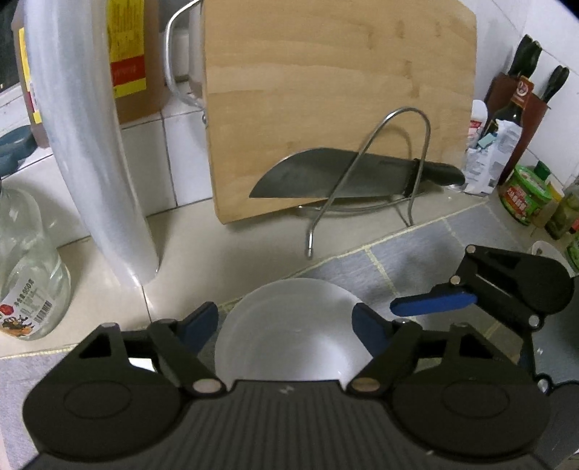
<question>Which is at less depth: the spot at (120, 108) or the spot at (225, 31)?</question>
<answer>spot at (225, 31)</answer>
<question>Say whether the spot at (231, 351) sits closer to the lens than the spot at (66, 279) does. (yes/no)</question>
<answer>Yes</answer>
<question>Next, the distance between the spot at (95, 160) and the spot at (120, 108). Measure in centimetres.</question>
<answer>8.6</answer>
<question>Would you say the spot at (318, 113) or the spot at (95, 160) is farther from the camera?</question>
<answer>spot at (318, 113)</answer>
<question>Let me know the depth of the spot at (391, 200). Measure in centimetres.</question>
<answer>33.9</answer>
